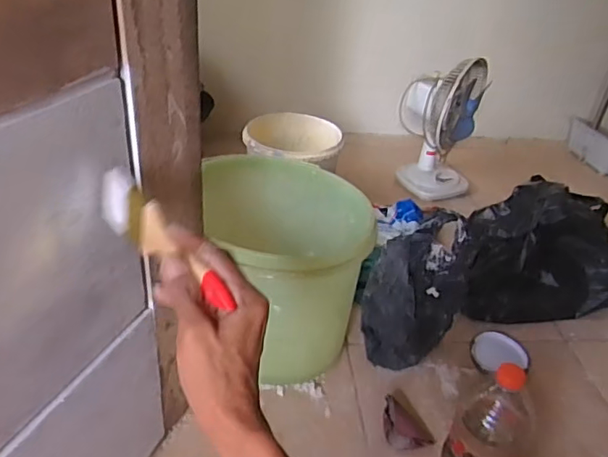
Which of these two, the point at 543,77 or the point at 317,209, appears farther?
the point at 543,77

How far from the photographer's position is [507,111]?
6.337 ft

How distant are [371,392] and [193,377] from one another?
1.824 ft

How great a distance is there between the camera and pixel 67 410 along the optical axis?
541 millimetres

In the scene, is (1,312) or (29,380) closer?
(1,312)

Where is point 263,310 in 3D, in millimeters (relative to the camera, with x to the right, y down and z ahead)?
(-29, 58, 395)

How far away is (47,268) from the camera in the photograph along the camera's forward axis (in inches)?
18.32

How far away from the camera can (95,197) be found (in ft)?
1.598

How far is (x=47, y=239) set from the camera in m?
0.455

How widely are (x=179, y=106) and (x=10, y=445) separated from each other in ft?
1.122

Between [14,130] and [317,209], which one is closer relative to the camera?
[14,130]

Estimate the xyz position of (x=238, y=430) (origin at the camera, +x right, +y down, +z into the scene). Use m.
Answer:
(-0.043, 0.132, 0.369)

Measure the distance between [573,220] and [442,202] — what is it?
0.438 meters

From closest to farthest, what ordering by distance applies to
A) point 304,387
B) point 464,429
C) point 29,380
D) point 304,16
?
point 29,380
point 464,429
point 304,387
point 304,16

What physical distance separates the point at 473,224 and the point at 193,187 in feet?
2.372

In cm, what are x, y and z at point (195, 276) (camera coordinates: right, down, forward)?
(-7.8, 3.5, 40.4)

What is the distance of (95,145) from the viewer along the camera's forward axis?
471mm

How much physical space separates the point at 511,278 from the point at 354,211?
0.378m

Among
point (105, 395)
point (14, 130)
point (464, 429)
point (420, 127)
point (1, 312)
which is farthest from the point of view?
point (420, 127)

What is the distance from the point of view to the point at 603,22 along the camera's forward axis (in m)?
1.615

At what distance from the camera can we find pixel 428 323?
95.9 centimetres

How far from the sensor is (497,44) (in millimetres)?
1837
